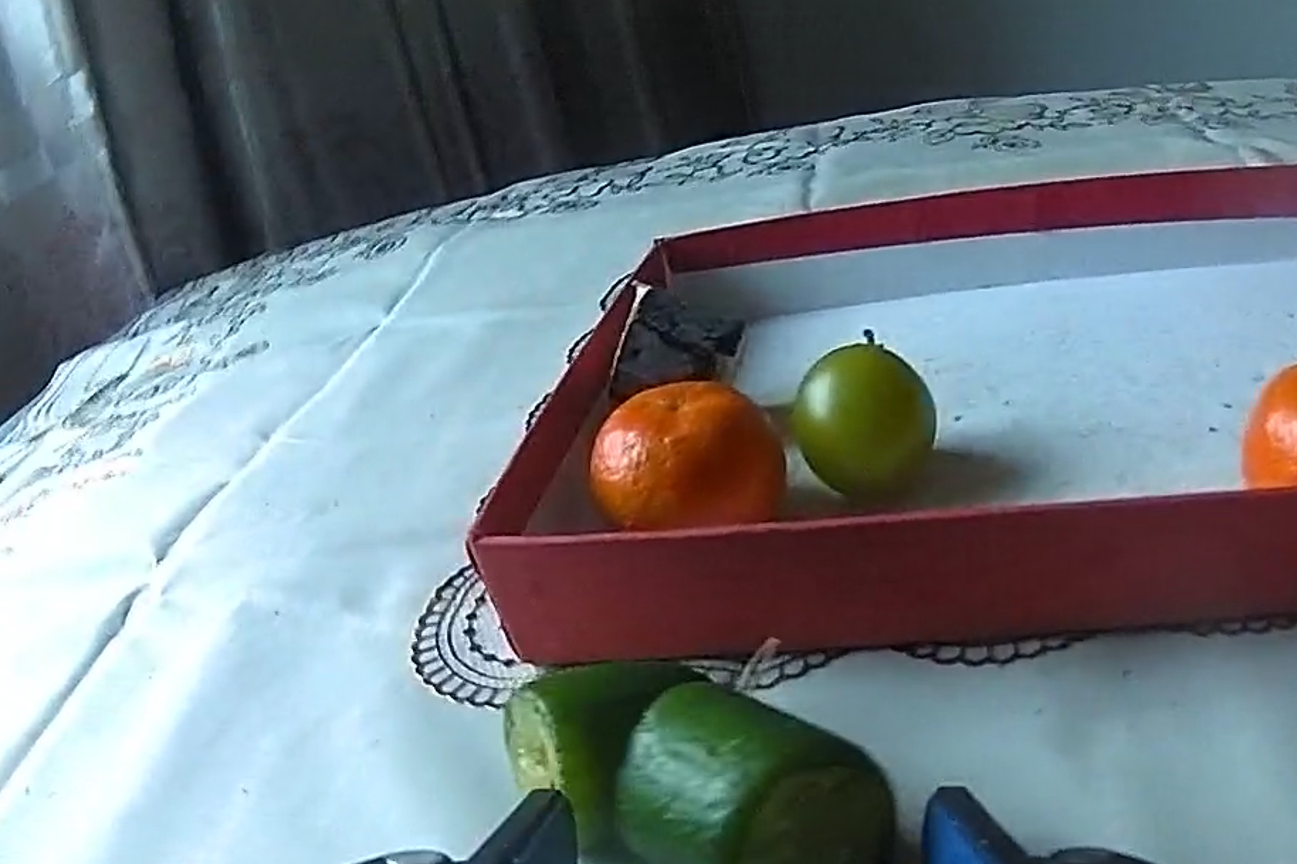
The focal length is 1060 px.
<question>Looking at the picture, what's the actual width of the green tomato at 859,407 (centimeters)? A rough figure will do.</question>
<answer>Roughly 3 centimeters</answer>
<question>Let me check the distance from the tangerine at 686,451 to the green tomato at 859,407. In centimeters, please. A rough figure will do.</question>
<answer>Roughly 4 centimeters</answer>
<question>please estimate depth for the cut green fruit chunk at 741,805
In centimeters, please. A rough figure will do.</question>
<answer>Roughly 14 centimeters</answer>
